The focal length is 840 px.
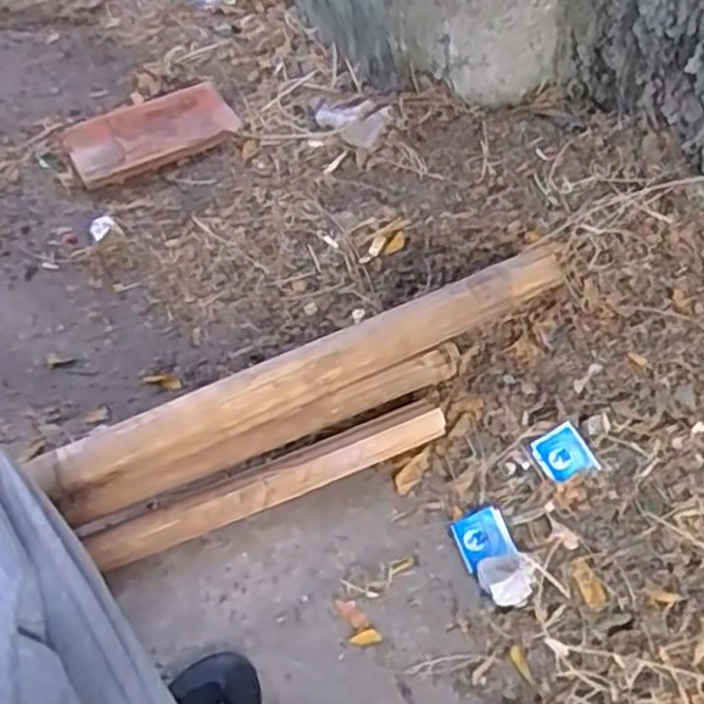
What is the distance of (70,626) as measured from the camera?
0.578 meters

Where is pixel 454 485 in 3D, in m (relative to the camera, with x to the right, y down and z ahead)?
(0.123, 0.156, 0.993)

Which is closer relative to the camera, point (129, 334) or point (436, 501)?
point (436, 501)

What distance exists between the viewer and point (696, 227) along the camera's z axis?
1.121 metres

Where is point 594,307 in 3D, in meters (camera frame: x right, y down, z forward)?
(0.320, -0.058, 1.079)

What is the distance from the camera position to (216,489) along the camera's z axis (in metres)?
0.960

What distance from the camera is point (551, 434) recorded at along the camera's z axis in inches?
38.77

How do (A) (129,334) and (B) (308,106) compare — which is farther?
(B) (308,106)

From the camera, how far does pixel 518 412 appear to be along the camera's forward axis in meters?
1.025

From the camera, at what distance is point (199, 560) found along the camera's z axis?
0.959m

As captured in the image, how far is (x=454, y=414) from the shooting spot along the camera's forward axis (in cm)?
103.6

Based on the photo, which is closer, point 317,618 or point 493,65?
point 317,618

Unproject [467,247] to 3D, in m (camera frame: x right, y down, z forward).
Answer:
(0.166, -0.150, 1.185)

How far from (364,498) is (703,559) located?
14.86 inches

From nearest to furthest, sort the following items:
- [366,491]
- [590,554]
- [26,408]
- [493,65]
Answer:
[590,554], [366,491], [26,408], [493,65]

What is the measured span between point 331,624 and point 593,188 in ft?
2.270

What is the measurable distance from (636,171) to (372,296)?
418mm

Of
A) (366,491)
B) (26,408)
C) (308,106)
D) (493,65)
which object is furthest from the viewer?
(308,106)

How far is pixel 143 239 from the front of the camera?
134.3 cm

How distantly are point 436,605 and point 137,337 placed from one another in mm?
573

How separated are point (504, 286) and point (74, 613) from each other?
0.636 m

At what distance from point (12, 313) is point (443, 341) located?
0.655m

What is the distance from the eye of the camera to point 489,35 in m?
1.255
